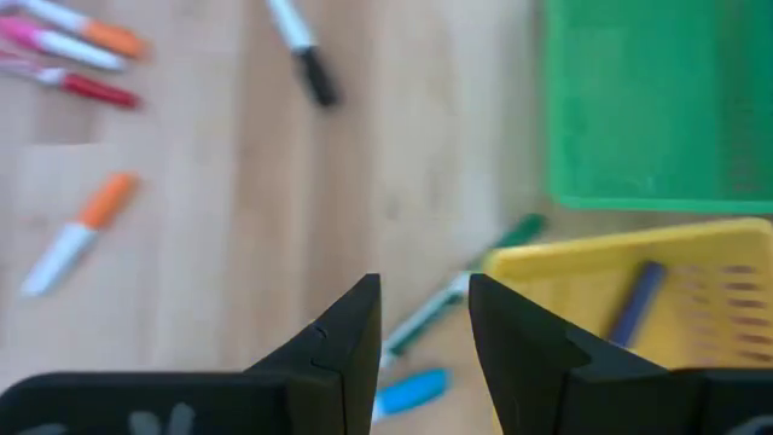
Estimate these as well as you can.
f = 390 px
If the image were rotated 90 degrees clockwise, would the green marker at column 529, row 227 be below or above the red marker at column 57, row 77? -> below
If the green marker at column 529, row 227 were exchanged with the red marker at column 57, row 77, would the green marker at column 529, row 227 have to travel rightward in the camera's view? -> no
